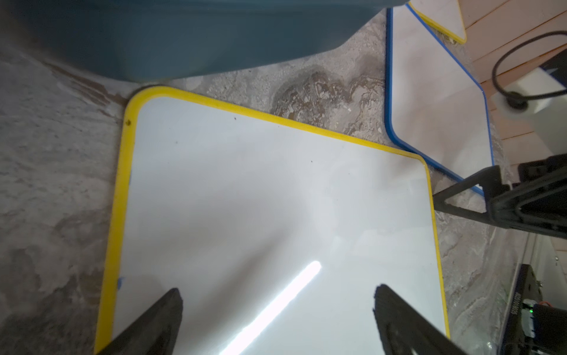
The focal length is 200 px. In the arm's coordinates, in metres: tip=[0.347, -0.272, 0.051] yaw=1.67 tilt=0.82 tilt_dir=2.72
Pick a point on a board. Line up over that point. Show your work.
Board: pixel (270, 213)
Spot straight below the gripper: (251, 278)
Error right in the picture ~ 0.012 m
Error up in the picture ~ 0.038 m
Picture right, in the arm's axes = (cos(yaw), sin(yaw)) = (cos(1.67), sin(1.67)) = (-0.099, 0.995)
Picture up, in the arm's axes = (-sin(yaw), cos(yaw)) = (-0.995, -0.099)
Move = error right * picture right + error up * picture up = 0.012 * (-0.099, 0.995) + 0.038 * (-0.995, -0.099) = (-0.039, 0.008) m
Goal = tip + move = (0.347, -0.272) + (-0.039, 0.008) = (0.308, -0.264) m
Distance to move = sqrt((-0.039)**2 + 0.008**2) = 0.040 m
Lined up before the move (within 0.02 m)? 0.040 >= 0.02, so no
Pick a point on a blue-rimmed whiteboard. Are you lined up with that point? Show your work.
Blue-rimmed whiteboard: pixel (436, 111)
Spot straight below the gripper: (251, 278)
Error right in the picture ~ 0.269 m
Error up in the picture ~ 0.180 m
Picture right, in the arm's axes = (cos(yaw), sin(yaw)) = (cos(1.67), sin(1.67)) = (-0.099, 0.995)
Picture up, in the arm's axes = (-sin(yaw), cos(yaw)) = (-0.995, -0.099)
Move = error right * picture right + error up * picture up = 0.269 * (-0.099, 0.995) + 0.180 * (-0.995, -0.099) = (-0.206, 0.250) m
Goal = tip + move = (0.347, -0.272) + (-0.206, 0.250) = (0.141, -0.022) m
Distance to move = sqrt((-0.206)**2 + 0.250**2) = 0.324 m
Lined up (within 0.02 m)? 0.324 >= 0.02, so no
